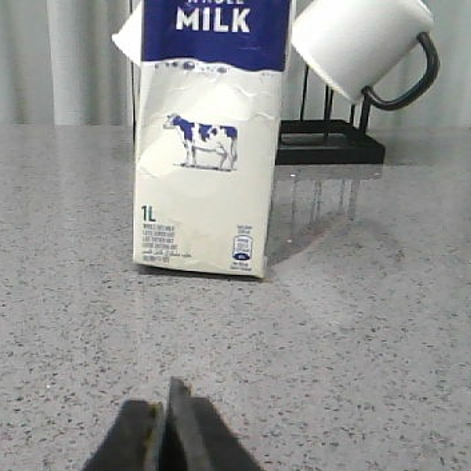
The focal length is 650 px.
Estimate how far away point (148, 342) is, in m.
0.30
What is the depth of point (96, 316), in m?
0.32
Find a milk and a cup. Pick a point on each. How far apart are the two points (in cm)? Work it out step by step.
Milk: pixel (214, 54), depth: about 31.5 cm
Cup: pixel (351, 40), depth: about 52.0 cm
Gap across the image: about 15.0 cm
Depth gap = 52.0 - 31.5 = 20.5 cm
Distance = sqrt(gap across the image^2 + depth gap^2) = sqrt(15.0^2 + 20.5^2) = 25.4 cm
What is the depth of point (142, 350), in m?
0.29
